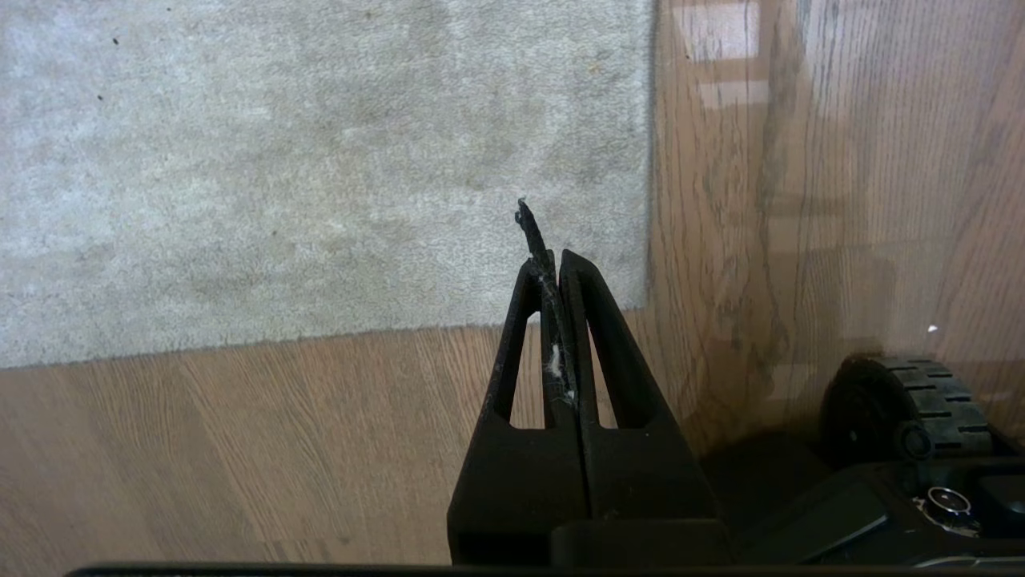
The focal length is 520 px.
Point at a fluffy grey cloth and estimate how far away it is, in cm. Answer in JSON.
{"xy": [275, 155], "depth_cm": 44.5}
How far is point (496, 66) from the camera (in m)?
0.41
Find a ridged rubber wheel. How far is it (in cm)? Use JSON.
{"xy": [891, 393], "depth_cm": 44.4}
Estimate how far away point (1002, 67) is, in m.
0.41
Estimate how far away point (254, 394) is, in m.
0.56
